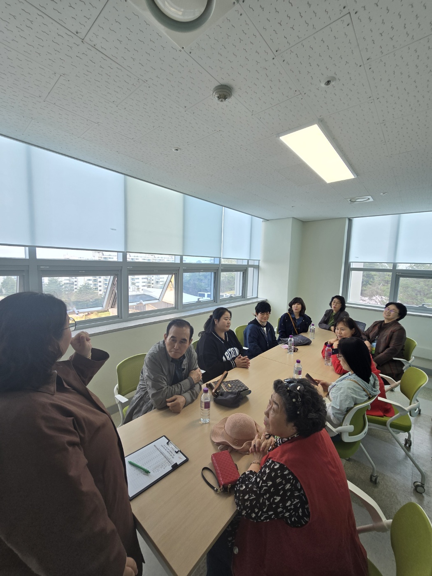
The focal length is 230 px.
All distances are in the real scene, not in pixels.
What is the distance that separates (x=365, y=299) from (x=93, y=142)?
5724mm

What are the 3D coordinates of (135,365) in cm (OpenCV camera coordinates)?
(-79, 76, 226)

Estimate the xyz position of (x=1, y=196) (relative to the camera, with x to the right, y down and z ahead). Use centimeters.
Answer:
(-206, -88, 221)

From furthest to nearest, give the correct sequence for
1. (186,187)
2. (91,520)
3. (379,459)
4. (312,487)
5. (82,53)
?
(186,187) → (379,459) → (82,53) → (312,487) → (91,520)

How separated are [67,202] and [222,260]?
117 inches

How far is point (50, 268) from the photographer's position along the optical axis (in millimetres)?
2613

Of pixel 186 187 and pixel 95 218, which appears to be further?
pixel 186 187

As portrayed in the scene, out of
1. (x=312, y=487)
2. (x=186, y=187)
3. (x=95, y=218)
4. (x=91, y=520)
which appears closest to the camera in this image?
(x=91, y=520)

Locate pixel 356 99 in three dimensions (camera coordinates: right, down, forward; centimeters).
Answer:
(98, -131, 160)

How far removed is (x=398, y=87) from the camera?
1479mm

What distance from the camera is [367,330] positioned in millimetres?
3734

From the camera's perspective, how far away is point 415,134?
1.98 metres

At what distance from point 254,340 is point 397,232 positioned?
13.2ft

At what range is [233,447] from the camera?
1.32 meters

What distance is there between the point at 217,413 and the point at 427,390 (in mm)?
3853

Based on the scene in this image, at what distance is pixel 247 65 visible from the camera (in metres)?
1.34

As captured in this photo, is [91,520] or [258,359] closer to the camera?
[91,520]

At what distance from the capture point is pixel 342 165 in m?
2.59

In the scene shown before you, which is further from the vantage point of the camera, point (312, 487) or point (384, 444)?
point (384, 444)

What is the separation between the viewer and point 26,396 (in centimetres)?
65

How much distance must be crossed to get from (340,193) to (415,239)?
2.32 metres

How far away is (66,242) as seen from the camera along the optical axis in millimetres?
2631

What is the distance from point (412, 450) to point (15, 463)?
3.37 m
